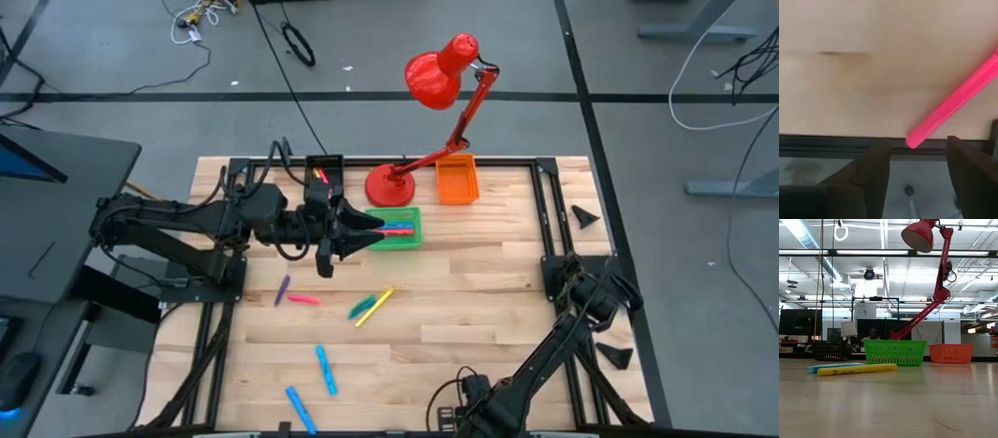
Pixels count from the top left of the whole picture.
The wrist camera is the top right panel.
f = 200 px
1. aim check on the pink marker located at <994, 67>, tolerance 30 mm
No
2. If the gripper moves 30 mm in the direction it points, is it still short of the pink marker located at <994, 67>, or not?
No
